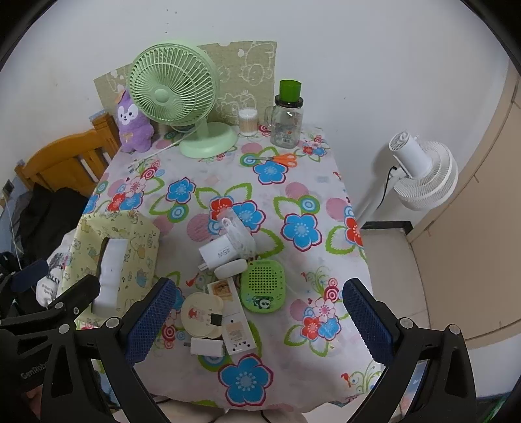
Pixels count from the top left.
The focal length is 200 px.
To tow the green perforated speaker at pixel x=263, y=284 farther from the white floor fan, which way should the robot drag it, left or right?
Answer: left
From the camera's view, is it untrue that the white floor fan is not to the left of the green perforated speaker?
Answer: no
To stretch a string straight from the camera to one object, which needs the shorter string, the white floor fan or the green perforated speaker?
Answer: the green perforated speaker
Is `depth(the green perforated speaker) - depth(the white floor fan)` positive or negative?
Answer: negative
